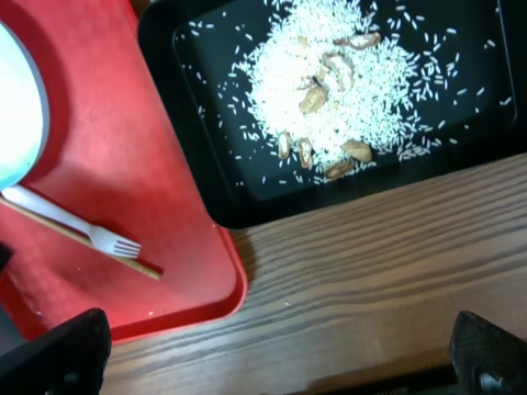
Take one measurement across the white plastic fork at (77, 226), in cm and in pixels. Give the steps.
Actual span ≈ 15.4 cm
Edges: (2, 189), (136, 255)
Apparent span = √((136 − 2)² + (255 − 189)²) = 149 px
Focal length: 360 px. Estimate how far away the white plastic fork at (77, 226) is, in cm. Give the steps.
Distance = focal length × actual span ÷ apparent span = 360 × 15.4 ÷ 149 = 37.2 cm
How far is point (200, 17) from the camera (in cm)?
29.1
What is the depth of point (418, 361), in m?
0.36
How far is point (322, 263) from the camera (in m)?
0.34
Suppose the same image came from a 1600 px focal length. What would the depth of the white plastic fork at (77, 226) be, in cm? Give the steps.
Distance = focal length × actual span ÷ apparent span = 1600 × 15.4 ÷ 149 = 165.4 cm
